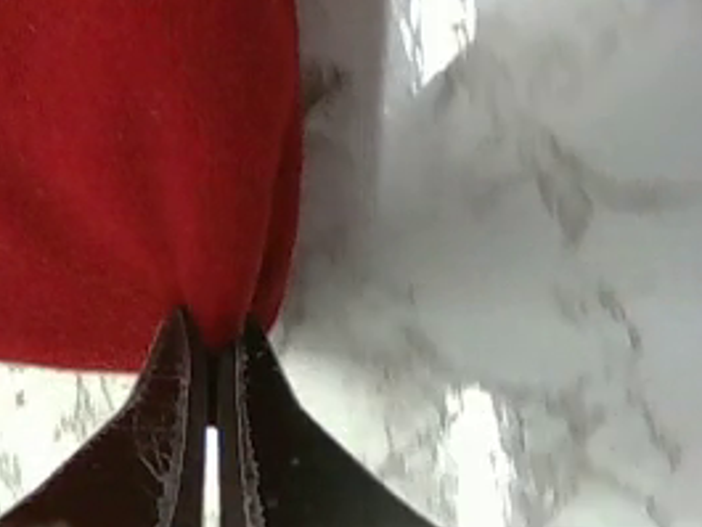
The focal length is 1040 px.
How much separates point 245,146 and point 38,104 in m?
0.031

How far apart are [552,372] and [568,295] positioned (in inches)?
0.48

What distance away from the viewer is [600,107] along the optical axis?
0.382 ft

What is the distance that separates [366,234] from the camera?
13.8cm

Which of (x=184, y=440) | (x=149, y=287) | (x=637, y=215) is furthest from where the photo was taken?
(x=149, y=287)

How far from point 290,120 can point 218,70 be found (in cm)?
1.3

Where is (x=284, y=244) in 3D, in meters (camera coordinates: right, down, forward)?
(-0.009, -0.003, 0.138)

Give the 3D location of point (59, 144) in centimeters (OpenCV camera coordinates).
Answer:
(-3.9, -1.6, 13.4)

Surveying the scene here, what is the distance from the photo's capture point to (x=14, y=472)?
20.8 centimetres

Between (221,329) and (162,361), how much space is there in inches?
0.41

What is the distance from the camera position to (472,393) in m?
0.145

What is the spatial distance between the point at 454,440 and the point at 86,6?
0.079m

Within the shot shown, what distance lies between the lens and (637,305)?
128 millimetres

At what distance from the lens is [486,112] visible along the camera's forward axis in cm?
12.2

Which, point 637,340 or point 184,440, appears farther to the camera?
point 637,340

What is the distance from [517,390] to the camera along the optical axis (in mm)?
142

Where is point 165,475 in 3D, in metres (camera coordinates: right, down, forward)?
(-0.016, 0.018, 0.090)

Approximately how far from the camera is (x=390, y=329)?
0.478 ft

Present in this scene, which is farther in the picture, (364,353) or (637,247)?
(364,353)

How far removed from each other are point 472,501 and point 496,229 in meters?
0.047

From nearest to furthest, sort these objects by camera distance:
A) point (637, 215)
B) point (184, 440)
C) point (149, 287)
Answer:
point (184, 440), point (637, 215), point (149, 287)

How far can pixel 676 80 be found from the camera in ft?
0.365
